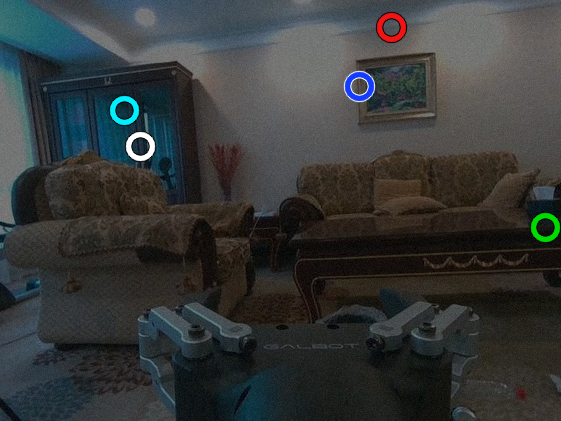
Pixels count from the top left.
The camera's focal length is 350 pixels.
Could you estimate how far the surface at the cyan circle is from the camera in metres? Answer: 3.57
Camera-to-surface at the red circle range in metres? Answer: 3.51
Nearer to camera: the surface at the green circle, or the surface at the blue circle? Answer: surface at the green circle
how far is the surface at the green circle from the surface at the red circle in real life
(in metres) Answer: 2.82
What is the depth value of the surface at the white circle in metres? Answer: 3.52
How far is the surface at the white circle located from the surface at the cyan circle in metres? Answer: 0.44
